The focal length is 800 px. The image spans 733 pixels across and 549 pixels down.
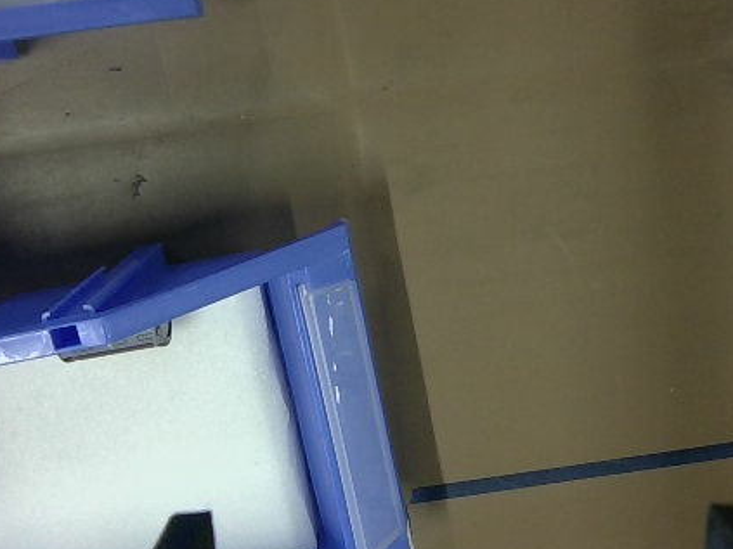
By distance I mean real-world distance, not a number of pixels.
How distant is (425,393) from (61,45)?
0.906ft

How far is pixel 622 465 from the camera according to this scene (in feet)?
1.597

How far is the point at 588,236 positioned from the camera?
449 mm

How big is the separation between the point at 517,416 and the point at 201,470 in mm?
183

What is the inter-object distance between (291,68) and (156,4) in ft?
0.310

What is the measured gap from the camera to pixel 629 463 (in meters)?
0.487

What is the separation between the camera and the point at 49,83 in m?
0.424

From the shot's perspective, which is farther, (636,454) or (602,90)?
(636,454)

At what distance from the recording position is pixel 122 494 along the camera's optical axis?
45.2 centimetres

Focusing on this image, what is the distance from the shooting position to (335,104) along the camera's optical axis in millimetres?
428

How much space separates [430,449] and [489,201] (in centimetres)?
15.3

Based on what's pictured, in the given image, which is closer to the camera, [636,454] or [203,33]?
[203,33]

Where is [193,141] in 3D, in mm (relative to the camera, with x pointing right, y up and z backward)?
(-93, 72, -433)

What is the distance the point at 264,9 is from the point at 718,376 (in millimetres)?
335

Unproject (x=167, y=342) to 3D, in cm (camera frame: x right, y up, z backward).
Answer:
(-10.2, -3.5, -41.9)

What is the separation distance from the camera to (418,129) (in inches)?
17.02

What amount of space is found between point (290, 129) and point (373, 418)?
159 mm

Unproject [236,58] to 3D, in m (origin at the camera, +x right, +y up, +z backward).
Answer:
(-0.069, 0.115, -0.422)

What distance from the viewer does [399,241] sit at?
1.472 feet

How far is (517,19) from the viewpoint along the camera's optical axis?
0.418 metres
